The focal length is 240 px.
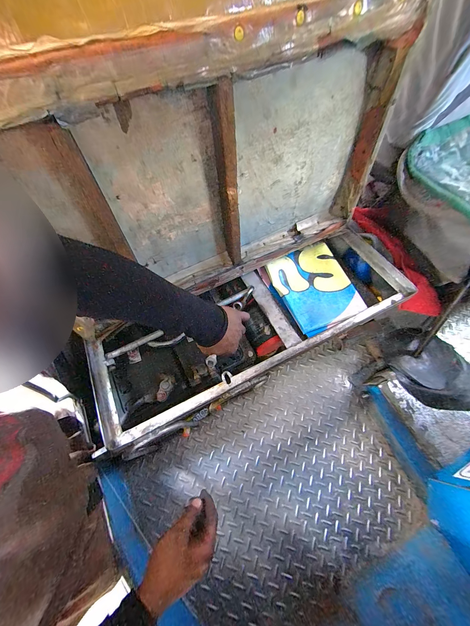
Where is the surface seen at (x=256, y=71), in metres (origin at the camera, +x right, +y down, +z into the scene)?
(0.027, -0.298, 0.297)

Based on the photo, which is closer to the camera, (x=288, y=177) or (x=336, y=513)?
(x=288, y=177)

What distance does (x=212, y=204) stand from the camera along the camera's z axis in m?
0.455

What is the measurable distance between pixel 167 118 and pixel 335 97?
286 mm

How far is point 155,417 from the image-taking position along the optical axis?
1.501 ft

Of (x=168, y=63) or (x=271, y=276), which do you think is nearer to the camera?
(x=168, y=63)

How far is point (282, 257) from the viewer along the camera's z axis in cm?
67.0

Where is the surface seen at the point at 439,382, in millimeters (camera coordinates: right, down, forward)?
(533, 182, 627)

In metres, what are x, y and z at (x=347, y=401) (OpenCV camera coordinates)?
(0.329, 0.259, 0.700)

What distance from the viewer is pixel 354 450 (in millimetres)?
650

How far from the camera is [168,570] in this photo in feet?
1.072

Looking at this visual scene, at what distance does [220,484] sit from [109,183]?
0.698 m

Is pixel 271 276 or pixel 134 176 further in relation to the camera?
pixel 271 276

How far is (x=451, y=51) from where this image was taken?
45.6 centimetres

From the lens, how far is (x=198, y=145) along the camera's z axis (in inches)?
14.41

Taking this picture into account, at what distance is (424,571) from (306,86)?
957 mm

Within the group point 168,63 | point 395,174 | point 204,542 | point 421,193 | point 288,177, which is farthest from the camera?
point 395,174

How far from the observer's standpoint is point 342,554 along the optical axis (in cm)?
55.4

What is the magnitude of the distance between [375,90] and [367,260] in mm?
346

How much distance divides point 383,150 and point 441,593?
0.996 metres

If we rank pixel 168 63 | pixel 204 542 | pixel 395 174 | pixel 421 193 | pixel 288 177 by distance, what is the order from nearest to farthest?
pixel 168 63
pixel 204 542
pixel 288 177
pixel 421 193
pixel 395 174

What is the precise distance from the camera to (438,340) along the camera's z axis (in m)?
0.669

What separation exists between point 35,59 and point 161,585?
0.606 m
